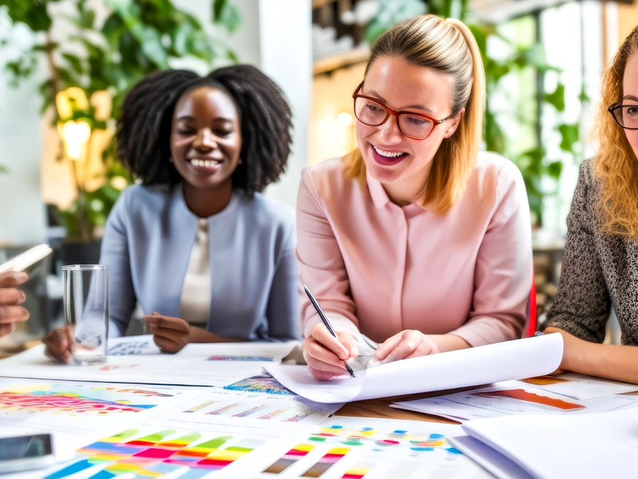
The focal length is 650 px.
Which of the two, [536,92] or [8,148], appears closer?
[8,148]

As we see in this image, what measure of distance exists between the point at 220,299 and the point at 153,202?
36 cm

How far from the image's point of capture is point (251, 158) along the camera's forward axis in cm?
195

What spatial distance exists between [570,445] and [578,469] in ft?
0.23

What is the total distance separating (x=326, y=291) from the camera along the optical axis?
1514 millimetres

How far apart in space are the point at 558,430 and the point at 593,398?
26cm

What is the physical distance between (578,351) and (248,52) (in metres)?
2.23

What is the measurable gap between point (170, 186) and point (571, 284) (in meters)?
1.17

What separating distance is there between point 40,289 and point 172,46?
1.21 meters

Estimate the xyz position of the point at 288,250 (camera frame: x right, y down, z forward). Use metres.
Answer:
(-0.08, 0.03, 1.83)

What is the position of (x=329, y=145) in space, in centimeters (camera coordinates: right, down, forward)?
(5, -41, 282)

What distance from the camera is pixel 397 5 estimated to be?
120 inches

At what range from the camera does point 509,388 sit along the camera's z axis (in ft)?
3.40

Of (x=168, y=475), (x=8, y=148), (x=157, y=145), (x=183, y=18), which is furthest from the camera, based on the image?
(x=8, y=148)

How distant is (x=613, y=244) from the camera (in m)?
1.32

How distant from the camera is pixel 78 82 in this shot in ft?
10.5

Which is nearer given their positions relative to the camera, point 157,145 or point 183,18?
point 157,145

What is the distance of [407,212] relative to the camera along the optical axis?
151cm

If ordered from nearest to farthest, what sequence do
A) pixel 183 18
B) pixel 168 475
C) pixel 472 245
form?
1. pixel 168 475
2. pixel 472 245
3. pixel 183 18

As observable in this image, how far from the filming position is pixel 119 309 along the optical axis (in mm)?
1818

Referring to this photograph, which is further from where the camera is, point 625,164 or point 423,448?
point 625,164

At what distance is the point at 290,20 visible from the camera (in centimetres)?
285

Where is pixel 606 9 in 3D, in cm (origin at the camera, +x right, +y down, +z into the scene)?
(241, -193, 532)
